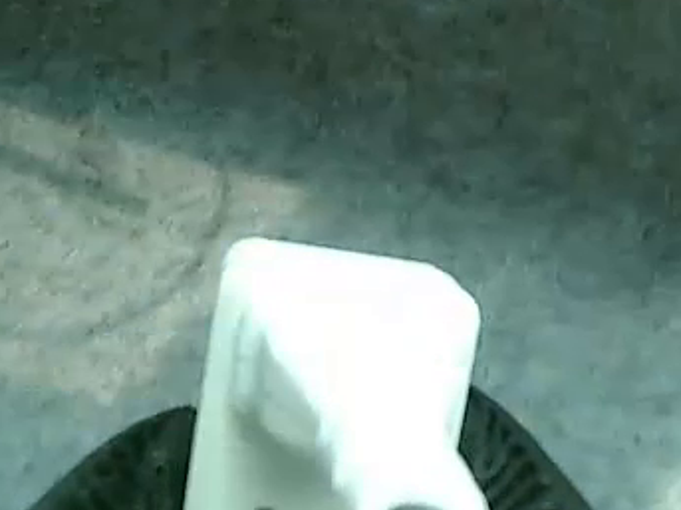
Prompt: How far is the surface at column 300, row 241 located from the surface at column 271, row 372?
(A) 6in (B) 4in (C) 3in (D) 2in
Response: A

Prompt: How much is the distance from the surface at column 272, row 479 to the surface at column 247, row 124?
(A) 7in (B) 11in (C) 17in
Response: A

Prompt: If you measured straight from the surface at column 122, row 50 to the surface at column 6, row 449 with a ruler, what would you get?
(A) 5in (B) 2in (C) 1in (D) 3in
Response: A

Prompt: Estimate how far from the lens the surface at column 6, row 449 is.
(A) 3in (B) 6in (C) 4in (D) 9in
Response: D

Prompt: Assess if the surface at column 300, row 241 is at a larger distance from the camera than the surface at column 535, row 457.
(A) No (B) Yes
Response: B

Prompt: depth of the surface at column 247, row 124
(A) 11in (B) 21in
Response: A

